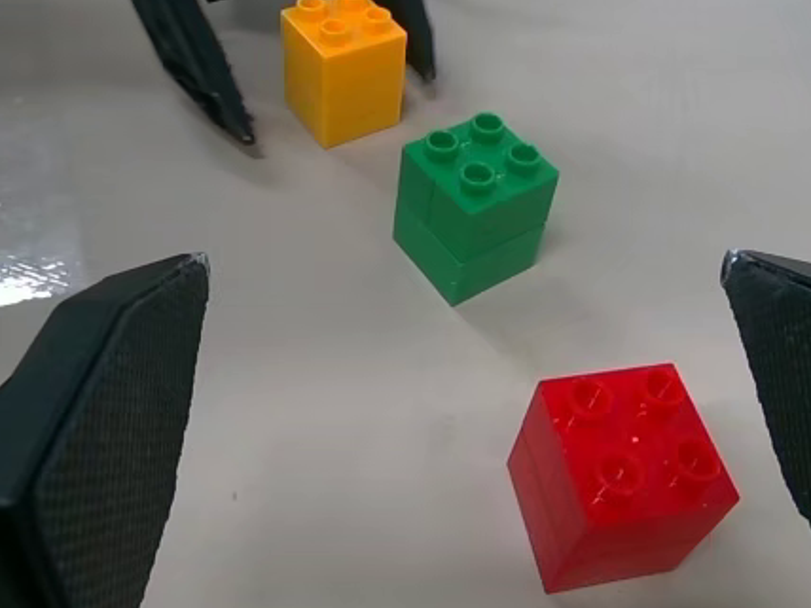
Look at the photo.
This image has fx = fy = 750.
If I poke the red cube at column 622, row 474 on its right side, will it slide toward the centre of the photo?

Yes

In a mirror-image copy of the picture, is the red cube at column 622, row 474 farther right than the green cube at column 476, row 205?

No

